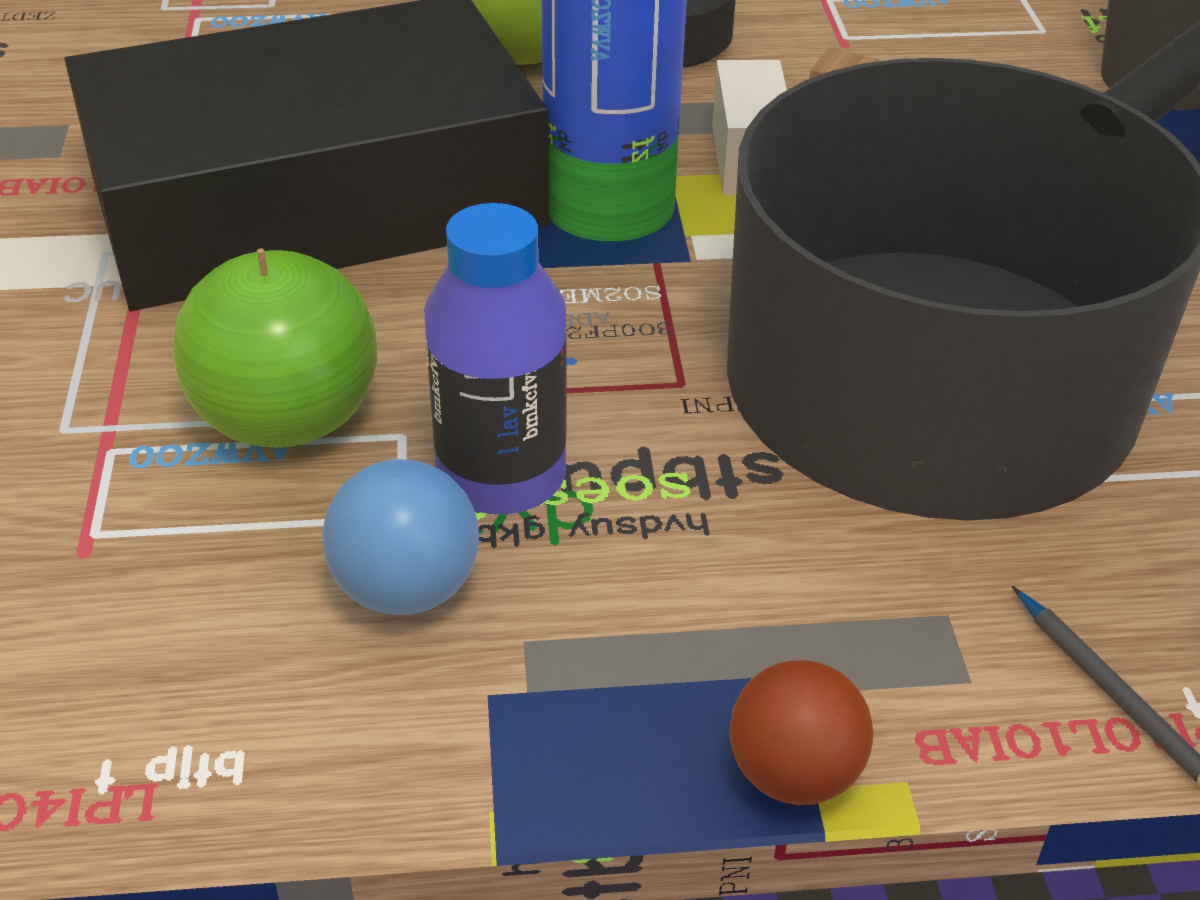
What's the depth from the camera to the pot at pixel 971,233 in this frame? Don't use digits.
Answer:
twenty-six inches
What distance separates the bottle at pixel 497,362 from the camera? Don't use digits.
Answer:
twenty inches
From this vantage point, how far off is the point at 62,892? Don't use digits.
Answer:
eighteen inches
